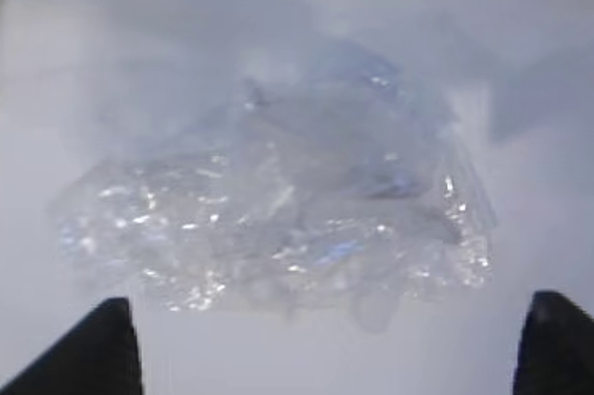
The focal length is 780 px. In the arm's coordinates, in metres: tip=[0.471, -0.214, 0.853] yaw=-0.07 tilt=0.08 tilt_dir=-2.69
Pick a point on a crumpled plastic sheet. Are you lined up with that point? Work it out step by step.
Crumpled plastic sheet: pixel (281, 207)
Going straight down, the gripper lands at: (337, 146)
Gap right in the picture ≈ -0.013 m
Gap up in the picture ≈ -0.016 m
Picture right, in the arm's axes = (cos(yaw), sin(yaw)) = (cos(-0.07), sin(-0.07)) = (0.998, -0.070)
Picture up, in the arm's axes = (-sin(yaw), cos(yaw)) = (0.070, 0.998)
Move = gap right · picture right + gap up · picture up = -0.013 · (0.998, -0.070) + (-0.016) · (0.070, 0.998) = (-0.014, -0.015) m
New position = tip + move = (0.471, -0.214) + (-0.014, -0.015) = (0.457, -0.229) m
Length of the move = √((-0.014)² + (-0.015)²) = 0.021 m
Lined up (within 0.02 m)? 0.021 ≥ 0.02, so no
